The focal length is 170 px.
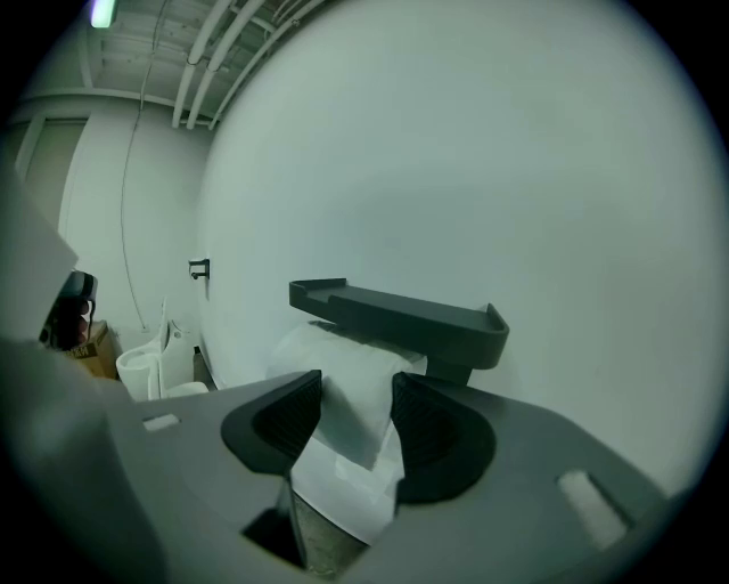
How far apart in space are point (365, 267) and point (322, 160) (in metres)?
0.204

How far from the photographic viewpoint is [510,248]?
127 millimetres

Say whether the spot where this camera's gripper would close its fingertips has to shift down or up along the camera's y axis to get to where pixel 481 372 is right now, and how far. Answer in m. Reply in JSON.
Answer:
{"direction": "down", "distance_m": 0.033}

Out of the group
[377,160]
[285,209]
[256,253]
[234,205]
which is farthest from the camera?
[234,205]

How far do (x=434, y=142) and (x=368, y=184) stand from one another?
96 millimetres

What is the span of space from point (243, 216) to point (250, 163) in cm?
18.2

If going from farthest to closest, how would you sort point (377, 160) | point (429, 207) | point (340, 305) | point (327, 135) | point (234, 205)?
point (234, 205)
point (327, 135)
point (377, 160)
point (429, 207)
point (340, 305)

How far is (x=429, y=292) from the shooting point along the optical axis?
0.173m

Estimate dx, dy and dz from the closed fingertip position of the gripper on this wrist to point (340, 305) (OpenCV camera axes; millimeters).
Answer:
(-10, -41, 21)

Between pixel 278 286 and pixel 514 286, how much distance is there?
37.2 centimetres

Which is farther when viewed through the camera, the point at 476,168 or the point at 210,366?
the point at 210,366

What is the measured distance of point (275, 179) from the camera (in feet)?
1.084

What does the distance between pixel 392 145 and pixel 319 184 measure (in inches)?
5.15

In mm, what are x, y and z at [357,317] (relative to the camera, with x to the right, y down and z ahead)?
(-4, 21, 121)

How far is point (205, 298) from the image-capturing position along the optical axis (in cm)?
85.9

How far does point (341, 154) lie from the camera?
225 millimetres

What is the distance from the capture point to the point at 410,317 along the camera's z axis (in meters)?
0.096

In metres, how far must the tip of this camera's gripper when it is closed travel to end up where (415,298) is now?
0.108

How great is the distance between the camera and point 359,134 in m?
0.204

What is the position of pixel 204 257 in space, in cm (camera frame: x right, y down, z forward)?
(-97.5, -19.4, 83.4)

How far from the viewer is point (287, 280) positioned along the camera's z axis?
1.023ft

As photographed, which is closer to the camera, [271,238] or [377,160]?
[377,160]

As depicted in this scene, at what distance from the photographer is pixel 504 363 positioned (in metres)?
0.134

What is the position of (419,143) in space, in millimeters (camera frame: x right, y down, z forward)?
(68, -172, 162)

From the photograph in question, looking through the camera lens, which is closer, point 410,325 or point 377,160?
point 410,325

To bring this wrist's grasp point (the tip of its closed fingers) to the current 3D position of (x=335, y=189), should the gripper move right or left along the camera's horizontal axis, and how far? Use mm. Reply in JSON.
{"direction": "left", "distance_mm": 33}

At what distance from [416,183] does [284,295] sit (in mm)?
294
